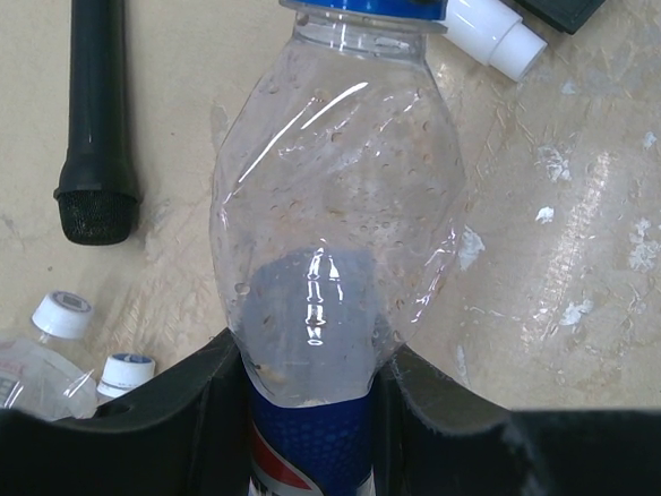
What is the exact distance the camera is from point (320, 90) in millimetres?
78

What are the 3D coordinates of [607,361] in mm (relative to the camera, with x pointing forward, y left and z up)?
(243, -155, -64)

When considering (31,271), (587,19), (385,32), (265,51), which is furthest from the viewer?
(31,271)

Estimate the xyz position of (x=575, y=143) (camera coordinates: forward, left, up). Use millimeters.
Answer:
(255, -144, 62)

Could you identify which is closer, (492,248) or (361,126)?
(361,126)

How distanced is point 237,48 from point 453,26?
14.9cm

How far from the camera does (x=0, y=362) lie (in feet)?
0.89

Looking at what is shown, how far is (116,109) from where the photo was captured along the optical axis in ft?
0.99

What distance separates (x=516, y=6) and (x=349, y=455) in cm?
27.2

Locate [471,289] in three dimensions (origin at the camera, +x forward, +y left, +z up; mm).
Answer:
(263, -84, -25)

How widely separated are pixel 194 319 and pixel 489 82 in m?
0.25

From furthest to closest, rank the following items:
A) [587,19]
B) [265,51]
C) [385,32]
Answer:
[265,51], [587,19], [385,32]

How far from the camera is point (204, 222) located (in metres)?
0.30

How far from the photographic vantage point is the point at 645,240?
0.24 metres

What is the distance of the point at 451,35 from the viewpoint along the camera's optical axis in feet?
0.85

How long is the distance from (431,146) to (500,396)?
0.21 meters

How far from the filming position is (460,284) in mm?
264

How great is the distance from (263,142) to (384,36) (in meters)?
0.03

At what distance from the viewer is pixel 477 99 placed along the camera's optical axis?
27.0 centimetres

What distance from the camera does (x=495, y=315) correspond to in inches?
10.17

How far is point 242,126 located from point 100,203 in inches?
9.16

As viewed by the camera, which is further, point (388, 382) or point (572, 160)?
point (572, 160)

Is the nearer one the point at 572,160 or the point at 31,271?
the point at 572,160
